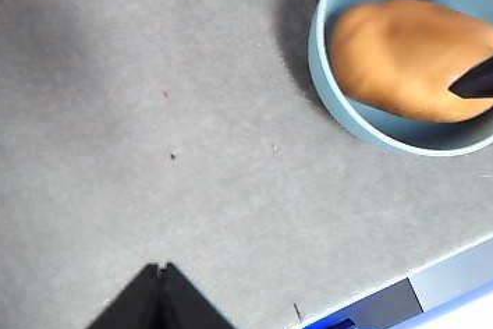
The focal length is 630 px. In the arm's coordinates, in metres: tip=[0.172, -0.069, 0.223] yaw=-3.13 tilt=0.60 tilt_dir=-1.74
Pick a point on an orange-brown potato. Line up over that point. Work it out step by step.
Orange-brown potato: at (410, 57)
Spot straight below the gripper: (112, 305)
Offset right in the image ≈ 0.147 m
Offset up in the image ≈ 0.122 m
Image right, in the arm's axes = (cos(yaw), sin(yaw)) = (cos(-3.13), sin(-3.13)) = (-1.000, -0.012)
Image up, in the arm's axes = (-sin(yaw), cos(yaw)) = (0.012, -1.000)
Move = offset right × image right + offset up × image up = 0.147 × (-1.000, -0.012) + 0.122 × (0.012, -1.000) = (-0.146, -0.124) m
Goal = tip + move = (0.172, -0.069) + (-0.146, -0.124) = (0.026, -0.193) m
Length of the move = √((-0.146)² + (-0.124)²) = 0.192 m
Already lined up (within 0.02 m)? 0.192 ≥ 0.02, so no
